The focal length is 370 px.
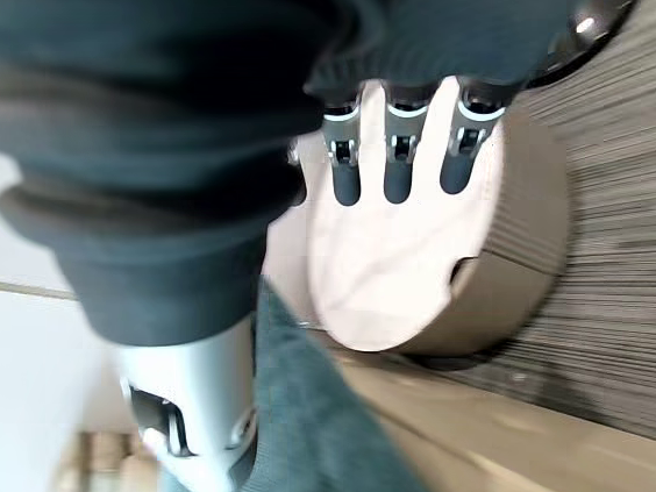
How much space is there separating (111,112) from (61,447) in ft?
3.265

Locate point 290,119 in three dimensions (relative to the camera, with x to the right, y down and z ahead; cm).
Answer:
(-0.6, -2.0, 5.9)

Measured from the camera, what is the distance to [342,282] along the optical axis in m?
0.825

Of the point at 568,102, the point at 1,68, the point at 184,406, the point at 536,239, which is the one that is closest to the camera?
the point at 1,68

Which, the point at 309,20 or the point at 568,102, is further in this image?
the point at 568,102

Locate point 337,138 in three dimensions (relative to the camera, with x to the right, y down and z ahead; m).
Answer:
(0.004, -0.045, 0.159)

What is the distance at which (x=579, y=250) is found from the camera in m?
0.673

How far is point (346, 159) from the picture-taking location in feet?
0.582

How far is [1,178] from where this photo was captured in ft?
2.415

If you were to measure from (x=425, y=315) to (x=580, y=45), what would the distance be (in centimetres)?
62.3

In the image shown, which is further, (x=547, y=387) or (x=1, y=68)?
(x=547, y=387)

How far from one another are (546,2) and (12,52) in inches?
2.98

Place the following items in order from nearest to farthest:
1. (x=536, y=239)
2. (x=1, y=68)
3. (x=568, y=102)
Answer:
(x=1, y=68)
(x=536, y=239)
(x=568, y=102)

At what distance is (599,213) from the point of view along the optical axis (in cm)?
66.6

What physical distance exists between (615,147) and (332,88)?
795 mm

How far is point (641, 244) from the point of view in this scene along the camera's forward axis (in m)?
0.599

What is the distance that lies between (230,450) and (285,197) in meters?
0.052

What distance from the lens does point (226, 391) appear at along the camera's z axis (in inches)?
2.49

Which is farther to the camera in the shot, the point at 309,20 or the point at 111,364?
the point at 111,364

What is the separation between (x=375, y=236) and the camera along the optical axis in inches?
29.80

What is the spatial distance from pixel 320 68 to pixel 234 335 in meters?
0.047

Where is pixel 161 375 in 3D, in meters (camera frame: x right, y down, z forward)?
(-0.027, 0.021, 0.059)

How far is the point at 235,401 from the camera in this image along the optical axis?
0.215 feet
